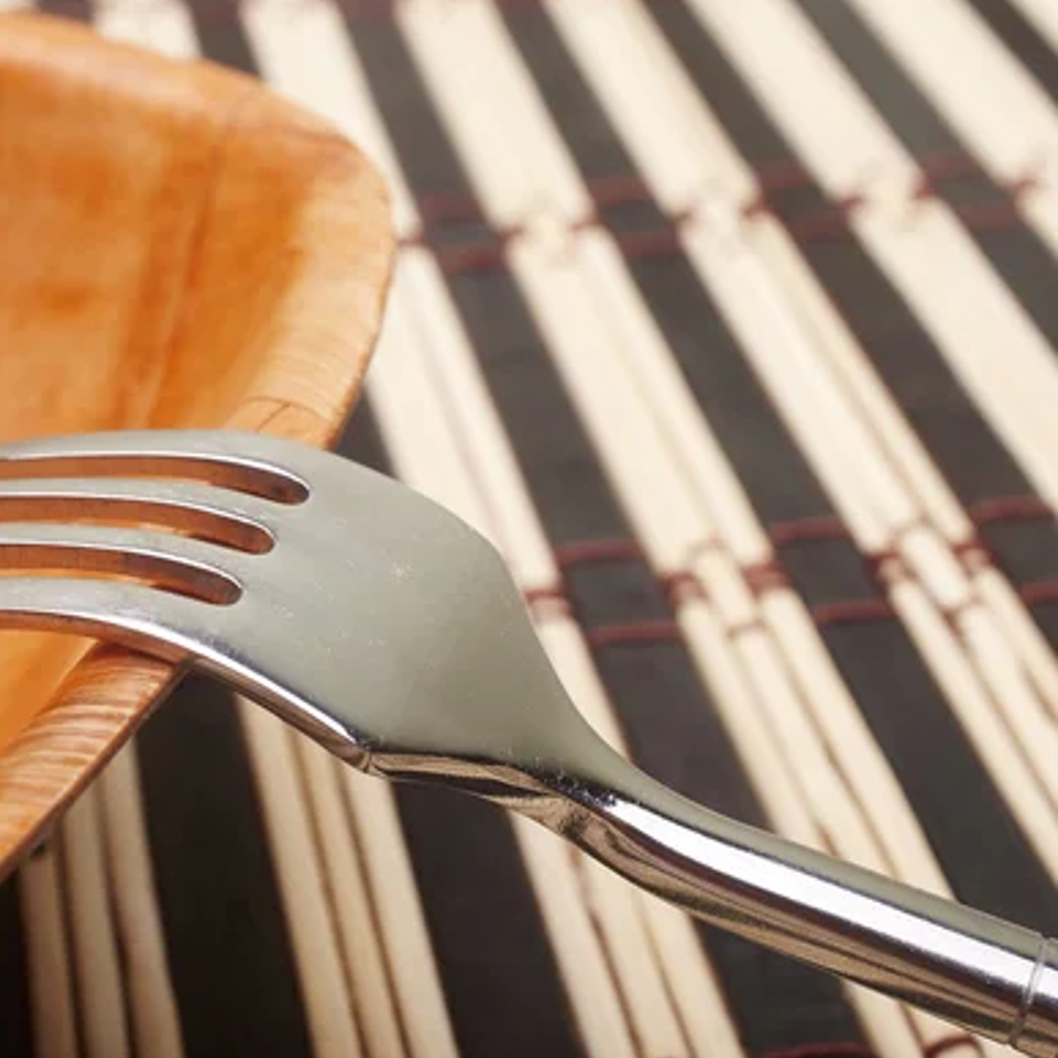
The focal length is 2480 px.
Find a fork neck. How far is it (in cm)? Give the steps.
Position in the image: (794, 895)
Opposite edges: (416, 775), (1056, 1010)
Size in pixels = √((1056 - 416)² + (1010 - 775)²) = 682 px
Real size ≈ 4.6 cm
Distance from the camera = focal length × real size / size in pixels = 2480 × 4.6 / 682 = 16.7 cm
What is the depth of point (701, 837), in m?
0.171
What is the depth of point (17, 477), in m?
0.196
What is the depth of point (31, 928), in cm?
21.1
